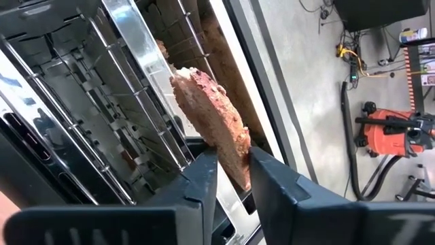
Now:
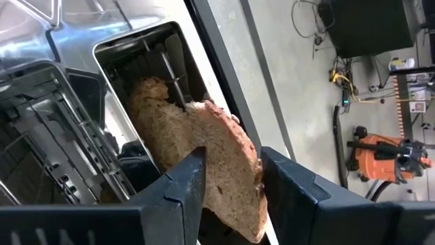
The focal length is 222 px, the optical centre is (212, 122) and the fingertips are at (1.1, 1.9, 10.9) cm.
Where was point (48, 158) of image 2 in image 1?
[73, 114]
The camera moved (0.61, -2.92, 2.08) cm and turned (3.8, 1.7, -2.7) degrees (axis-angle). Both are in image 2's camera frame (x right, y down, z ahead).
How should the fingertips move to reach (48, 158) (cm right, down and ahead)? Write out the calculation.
Same point in image 1: (73, 114)
Lens distortion: small
Without the rotation = (73, 114) rotated by (-3.8, -1.7, 2.7) degrees = (64, 122)
Disparity in y = 122 − 158 = -36 px
Pixels from centre = 122 − 122 = 0 px
Depth = (focal length × move down − pixels from centre × move ahead) / disparity = (222 × (-2.92) − 0 × 2.08) / (-36) = (-648.24 − 0) / (-36) = -648.24 / (-36) = 18.0 cm
Right of the camera ≈ -13.5 cm
Down from the camera ≈ 2.9 cm
From the fingertips = (right, down, depth) − fingertips = (-13.5, 2.9, 18.0) − (1.1, 1.9, 10.9) = (-14.6, 1.0, 7.1) cm
Between the fingers? no
